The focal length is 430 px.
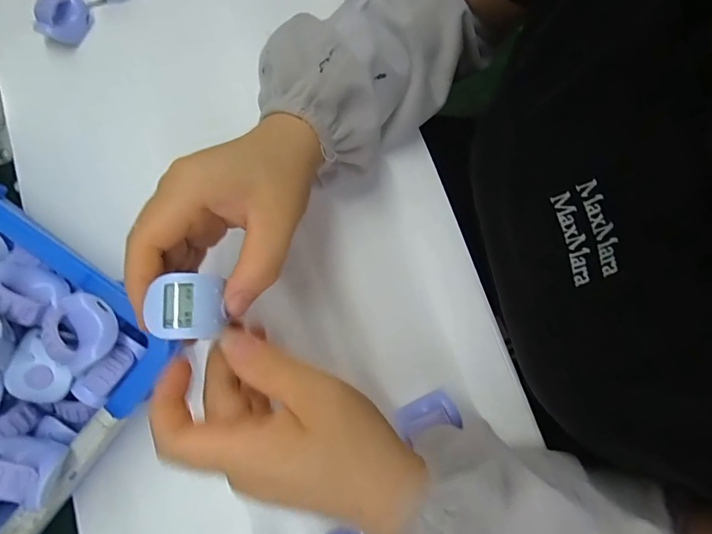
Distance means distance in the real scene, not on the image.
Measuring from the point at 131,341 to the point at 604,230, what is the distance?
0.862 feet

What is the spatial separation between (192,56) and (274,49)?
226 millimetres

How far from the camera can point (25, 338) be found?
0.804 ft

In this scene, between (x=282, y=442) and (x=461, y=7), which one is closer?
(x=282, y=442)

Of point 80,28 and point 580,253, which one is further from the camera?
point 80,28

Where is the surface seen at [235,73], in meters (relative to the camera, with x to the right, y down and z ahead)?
(-0.133, -0.215, 0.476)

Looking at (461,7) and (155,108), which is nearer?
(461,7)

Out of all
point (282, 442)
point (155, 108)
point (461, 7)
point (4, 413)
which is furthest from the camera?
point (155, 108)

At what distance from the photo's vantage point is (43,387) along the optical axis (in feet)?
0.793

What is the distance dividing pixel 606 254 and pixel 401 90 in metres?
0.171

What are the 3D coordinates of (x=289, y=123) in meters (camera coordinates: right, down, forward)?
(-0.038, -0.082, 0.245)

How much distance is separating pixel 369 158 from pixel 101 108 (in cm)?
34.4

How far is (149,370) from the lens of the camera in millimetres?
251

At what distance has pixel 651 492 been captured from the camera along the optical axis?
0.772 ft

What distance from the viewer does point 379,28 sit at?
27.3 centimetres

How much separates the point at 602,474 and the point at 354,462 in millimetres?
160

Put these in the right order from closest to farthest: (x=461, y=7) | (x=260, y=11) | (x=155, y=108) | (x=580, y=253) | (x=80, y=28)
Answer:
(x=580, y=253)
(x=461, y=7)
(x=80, y=28)
(x=260, y=11)
(x=155, y=108)

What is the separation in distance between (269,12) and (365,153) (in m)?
0.252

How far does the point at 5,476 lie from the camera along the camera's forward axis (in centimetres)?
21.0

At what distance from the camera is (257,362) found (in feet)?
0.686

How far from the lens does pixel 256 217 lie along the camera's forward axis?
0.717ft

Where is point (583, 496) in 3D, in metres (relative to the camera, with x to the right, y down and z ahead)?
(0.118, 0.119, 0.221)

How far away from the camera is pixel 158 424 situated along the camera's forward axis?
0.191 meters
